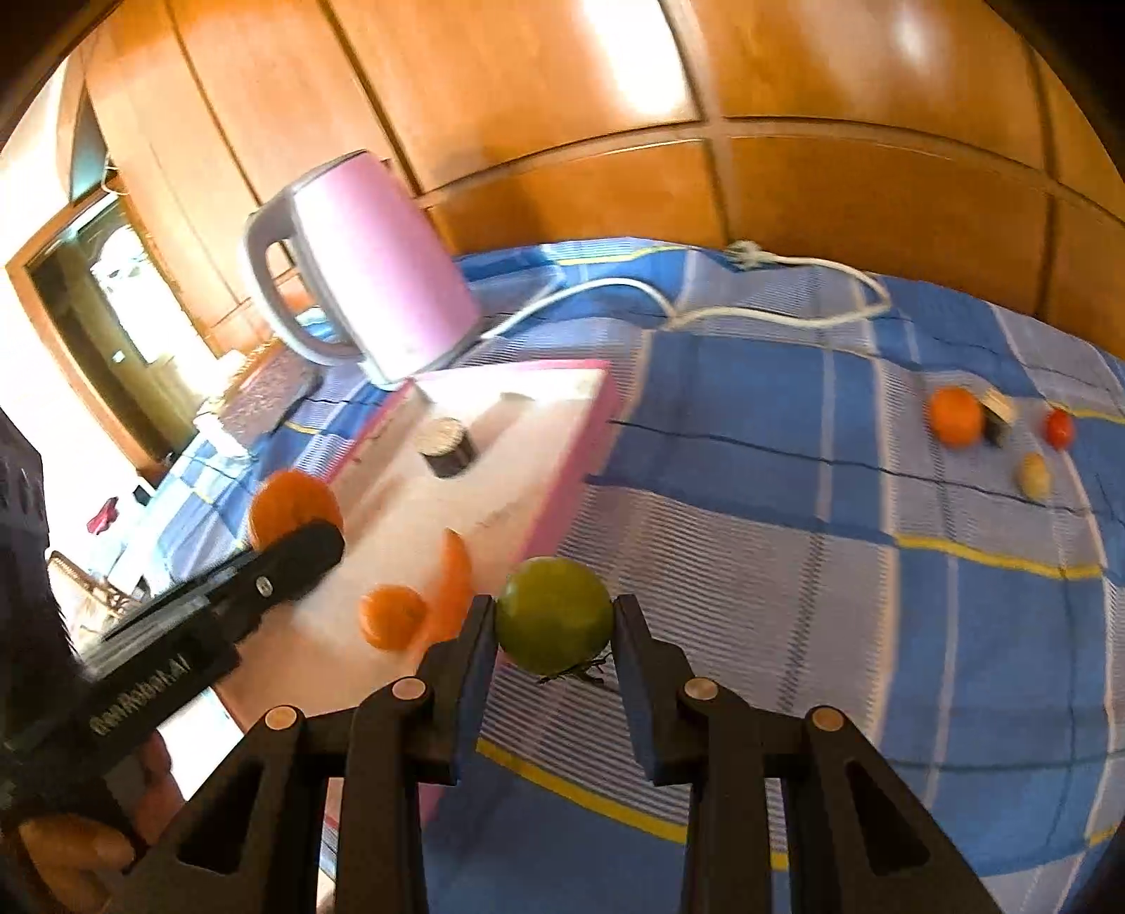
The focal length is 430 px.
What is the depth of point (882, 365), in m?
0.226
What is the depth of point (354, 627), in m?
0.225
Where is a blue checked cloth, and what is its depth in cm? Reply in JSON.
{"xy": [775, 499], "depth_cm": 20.4}
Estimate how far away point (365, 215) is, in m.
0.295
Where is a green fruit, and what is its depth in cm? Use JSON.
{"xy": [553, 607], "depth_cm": 10.6}
